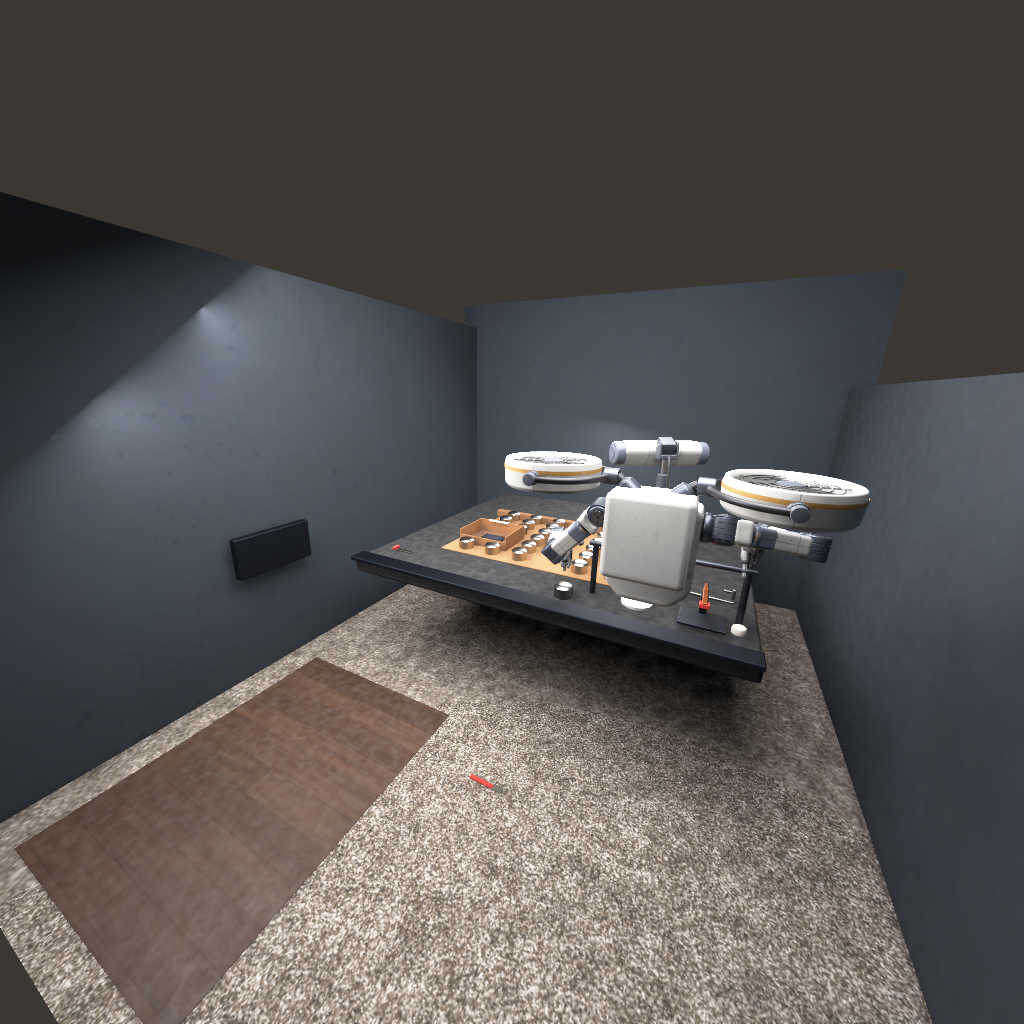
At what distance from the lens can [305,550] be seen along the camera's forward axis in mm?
2457

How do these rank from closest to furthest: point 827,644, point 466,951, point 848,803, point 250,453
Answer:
1. point 466,951
2. point 848,803
3. point 250,453
4. point 827,644

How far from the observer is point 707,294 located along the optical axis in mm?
2991

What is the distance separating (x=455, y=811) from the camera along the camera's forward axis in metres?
1.62

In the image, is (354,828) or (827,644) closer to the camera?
(354,828)

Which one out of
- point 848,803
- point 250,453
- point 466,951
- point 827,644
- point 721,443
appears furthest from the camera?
point 721,443

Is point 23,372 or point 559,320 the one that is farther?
point 559,320

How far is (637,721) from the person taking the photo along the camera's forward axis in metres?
2.09

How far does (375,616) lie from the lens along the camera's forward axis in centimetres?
300.1

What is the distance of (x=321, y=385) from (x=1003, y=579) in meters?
3.01

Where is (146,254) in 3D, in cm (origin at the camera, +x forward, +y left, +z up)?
(167.0, 150.4, 106.0)

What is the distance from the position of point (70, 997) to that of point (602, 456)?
3.71 meters

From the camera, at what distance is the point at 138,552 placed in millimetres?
1792

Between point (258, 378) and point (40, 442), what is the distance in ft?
2.90

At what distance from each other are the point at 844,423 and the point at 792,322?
2.558 ft

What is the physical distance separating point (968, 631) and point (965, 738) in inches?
11.84

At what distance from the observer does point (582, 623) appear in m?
1.73

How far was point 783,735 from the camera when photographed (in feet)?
6.65

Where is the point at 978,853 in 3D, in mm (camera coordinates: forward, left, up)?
(1036, -1192, -872)

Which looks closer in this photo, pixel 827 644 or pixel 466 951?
pixel 466 951

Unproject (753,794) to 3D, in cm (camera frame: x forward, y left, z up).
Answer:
(172.0, -102.4, -119.8)

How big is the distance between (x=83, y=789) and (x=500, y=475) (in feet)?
10.96

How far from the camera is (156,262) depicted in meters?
1.70
